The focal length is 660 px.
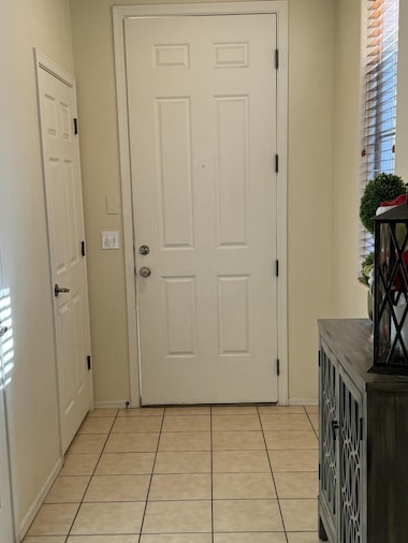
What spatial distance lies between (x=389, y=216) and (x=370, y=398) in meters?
0.49

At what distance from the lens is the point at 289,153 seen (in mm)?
4099

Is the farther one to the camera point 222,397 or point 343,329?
point 222,397

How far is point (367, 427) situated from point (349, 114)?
2.42 m

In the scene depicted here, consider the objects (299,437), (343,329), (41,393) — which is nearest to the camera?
(343,329)

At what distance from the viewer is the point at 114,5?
4.01 m

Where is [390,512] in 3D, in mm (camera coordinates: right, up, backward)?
(494, -639, -1732)

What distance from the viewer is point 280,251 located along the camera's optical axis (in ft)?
13.7

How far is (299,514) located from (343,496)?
792 mm

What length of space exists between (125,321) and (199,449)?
3.37ft

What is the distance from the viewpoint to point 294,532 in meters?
2.67

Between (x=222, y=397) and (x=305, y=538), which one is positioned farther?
(x=222, y=397)

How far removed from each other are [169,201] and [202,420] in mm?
1375

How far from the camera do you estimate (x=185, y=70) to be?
4.05 m

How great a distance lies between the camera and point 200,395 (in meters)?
4.29

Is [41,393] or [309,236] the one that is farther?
[309,236]

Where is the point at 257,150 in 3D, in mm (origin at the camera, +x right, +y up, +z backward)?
(324, 735, -4093)

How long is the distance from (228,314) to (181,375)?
1.63 ft

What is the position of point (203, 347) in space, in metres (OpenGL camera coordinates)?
(0.00, -0.49, -4.25)

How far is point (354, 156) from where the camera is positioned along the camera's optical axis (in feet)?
11.9

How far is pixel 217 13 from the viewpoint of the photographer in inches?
157

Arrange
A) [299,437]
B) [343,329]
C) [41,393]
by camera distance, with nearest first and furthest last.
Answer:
[343,329], [41,393], [299,437]

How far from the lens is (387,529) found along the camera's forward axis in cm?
174
